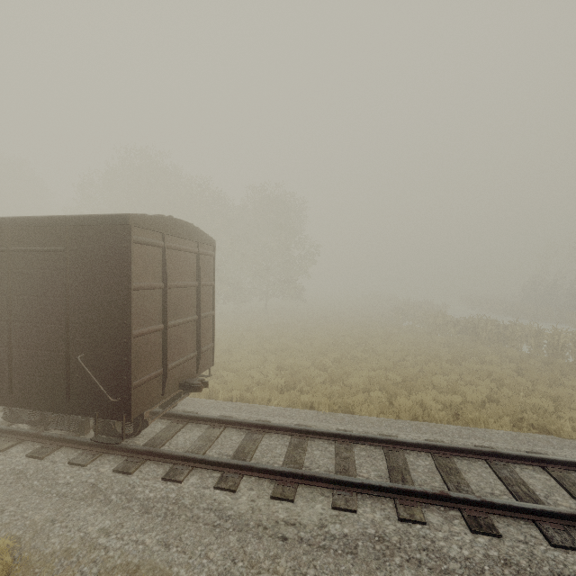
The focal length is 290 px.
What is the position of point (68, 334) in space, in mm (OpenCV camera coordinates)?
(-4042, 855, 5312)

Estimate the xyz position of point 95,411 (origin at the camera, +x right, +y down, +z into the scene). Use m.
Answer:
(-3.52, 2.26, 5.27)

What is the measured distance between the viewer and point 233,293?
3117cm

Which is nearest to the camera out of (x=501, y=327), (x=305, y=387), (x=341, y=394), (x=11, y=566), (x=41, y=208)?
(x=11, y=566)

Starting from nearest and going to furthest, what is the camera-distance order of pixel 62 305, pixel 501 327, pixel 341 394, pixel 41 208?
1. pixel 62 305
2. pixel 341 394
3. pixel 501 327
4. pixel 41 208

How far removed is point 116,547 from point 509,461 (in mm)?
7282

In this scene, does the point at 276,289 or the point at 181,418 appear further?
the point at 276,289

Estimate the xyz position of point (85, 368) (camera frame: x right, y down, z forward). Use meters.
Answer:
(-3.61, 1.43, 5.12)

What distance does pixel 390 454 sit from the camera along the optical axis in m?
6.12

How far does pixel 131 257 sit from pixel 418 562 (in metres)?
6.36

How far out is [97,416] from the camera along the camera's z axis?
527 cm

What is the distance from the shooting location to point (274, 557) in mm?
4043

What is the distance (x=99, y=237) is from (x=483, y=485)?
8348 millimetres

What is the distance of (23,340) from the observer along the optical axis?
553 centimetres

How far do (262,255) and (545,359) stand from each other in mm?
24988

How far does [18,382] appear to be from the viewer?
559 cm

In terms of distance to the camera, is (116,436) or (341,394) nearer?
(116,436)

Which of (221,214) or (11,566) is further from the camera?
(221,214)

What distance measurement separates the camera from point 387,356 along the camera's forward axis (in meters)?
15.0

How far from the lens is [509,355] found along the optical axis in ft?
51.5

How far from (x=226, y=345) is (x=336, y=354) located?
6093mm

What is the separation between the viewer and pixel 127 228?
198 inches
